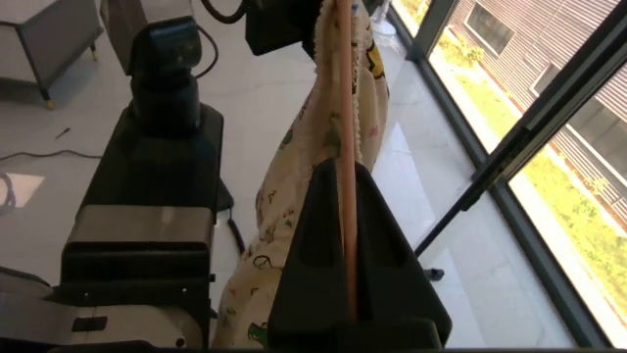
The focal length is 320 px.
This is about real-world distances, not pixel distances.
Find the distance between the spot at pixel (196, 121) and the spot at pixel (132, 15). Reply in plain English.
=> The direct distance between the spot at pixel (196, 121) and the spot at pixel (132, 15) works out to 12.5 centimetres.
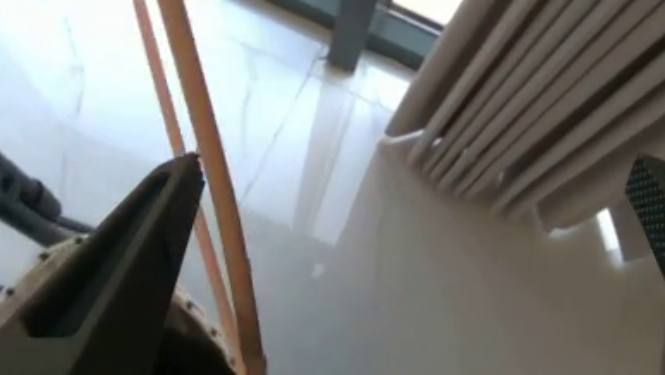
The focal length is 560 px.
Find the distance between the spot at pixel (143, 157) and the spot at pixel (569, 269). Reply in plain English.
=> The direct distance between the spot at pixel (143, 157) and the spot at pixel (569, 269) works out to 90.5 centimetres.
